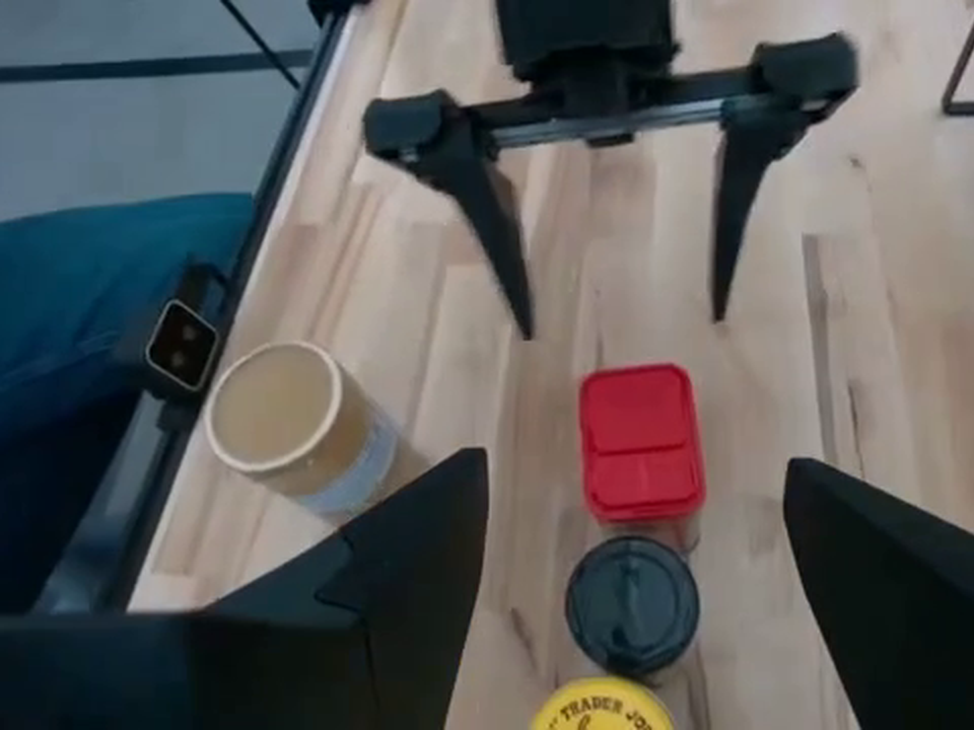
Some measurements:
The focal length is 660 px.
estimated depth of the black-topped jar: 21.8 centimetres.
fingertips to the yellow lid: 12.3 centimetres.
